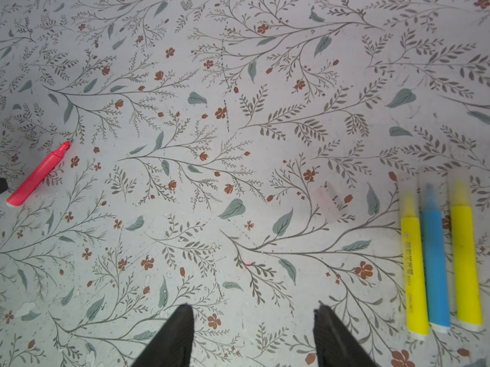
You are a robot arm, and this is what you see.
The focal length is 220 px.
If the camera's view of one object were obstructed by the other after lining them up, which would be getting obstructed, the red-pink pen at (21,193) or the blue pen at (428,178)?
the red-pink pen
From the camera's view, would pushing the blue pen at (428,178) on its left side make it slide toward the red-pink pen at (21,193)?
no
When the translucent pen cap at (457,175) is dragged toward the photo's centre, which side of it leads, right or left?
left
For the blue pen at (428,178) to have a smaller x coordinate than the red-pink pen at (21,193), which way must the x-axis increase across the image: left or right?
left
